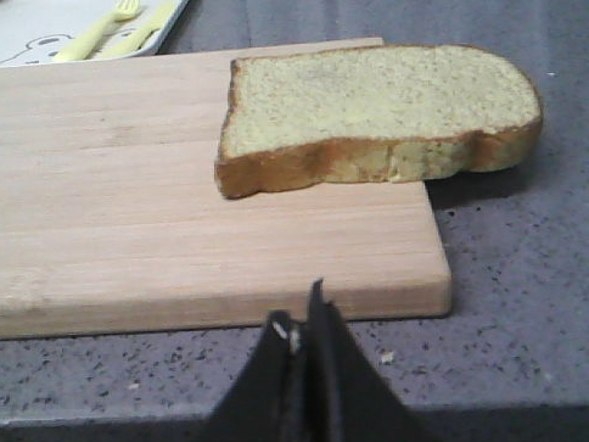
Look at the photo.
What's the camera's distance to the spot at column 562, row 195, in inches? Looks like 10.1 in.
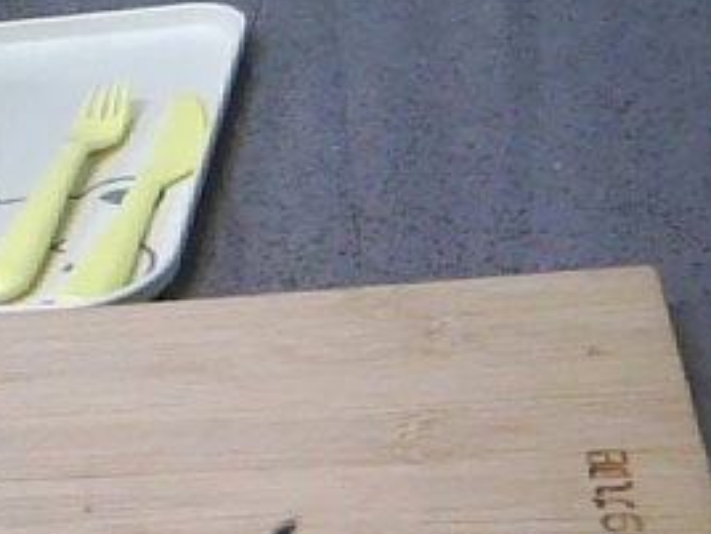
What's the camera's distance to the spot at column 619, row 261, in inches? Looks like 17.4 in.
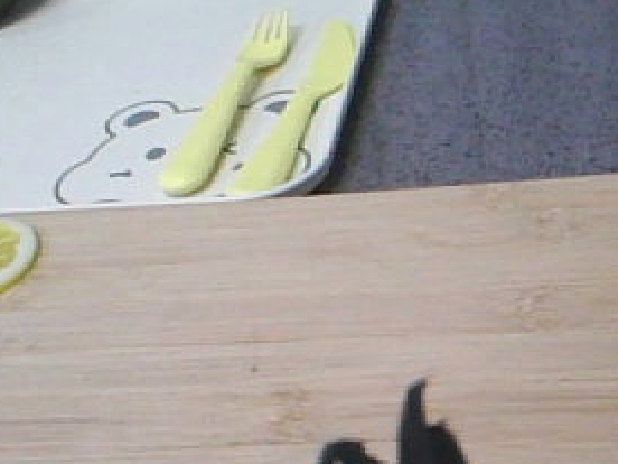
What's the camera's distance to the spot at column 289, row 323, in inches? Looks like 14.4 in.
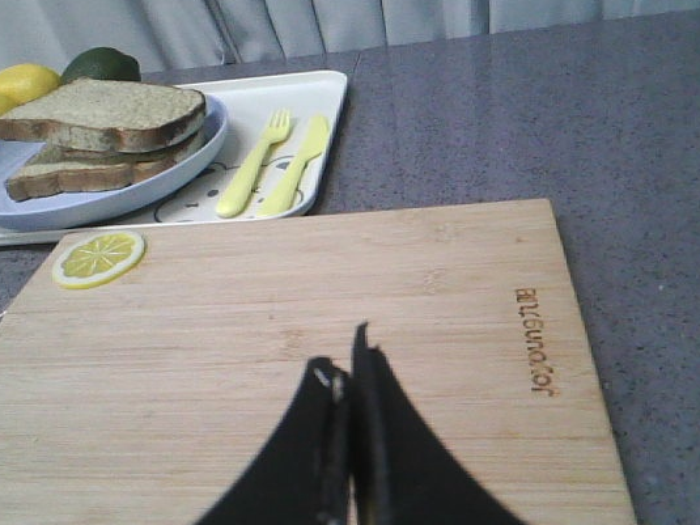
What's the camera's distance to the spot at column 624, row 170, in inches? Looks like 17.5 in.
